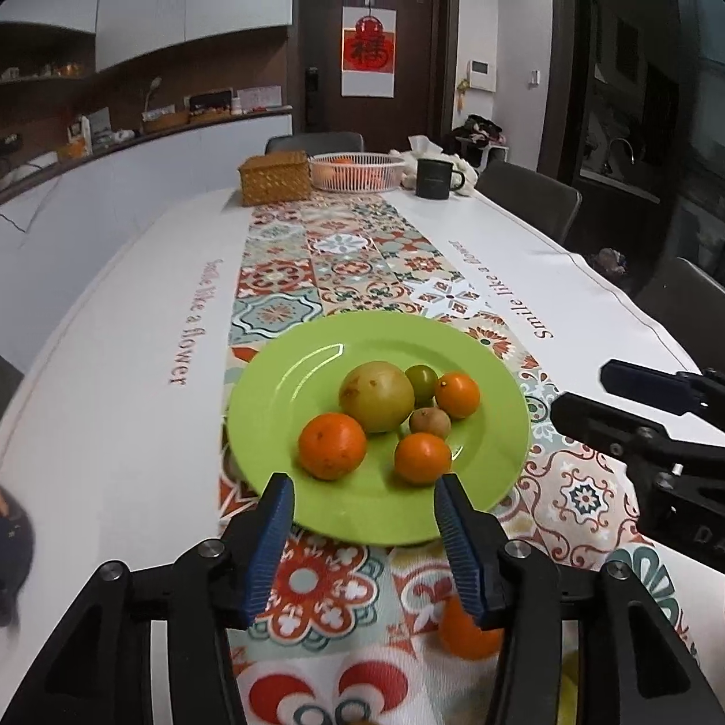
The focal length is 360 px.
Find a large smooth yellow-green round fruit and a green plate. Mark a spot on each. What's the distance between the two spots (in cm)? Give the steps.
Large smooth yellow-green round fruit: pixel (375, 394), depth ≈ 21.9 cm
Green plate: pixel (292, 381), depth ≈ 27.6 cm
Gap in the image plane ≈ 6.4 cm
Depth gap = 27.6 - 21.9 = 5.7 cm
Straight-line distance = √(gap in the image plane² + depth gap²) = √(6.4² + 5.7²) = 8.6 cm
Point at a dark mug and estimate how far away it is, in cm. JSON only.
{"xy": [433, 173], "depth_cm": 70.4}
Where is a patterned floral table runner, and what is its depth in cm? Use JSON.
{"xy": [344, 646], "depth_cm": 15.2}
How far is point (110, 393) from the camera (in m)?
0.278
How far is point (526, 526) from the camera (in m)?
0.201
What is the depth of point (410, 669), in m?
0.143
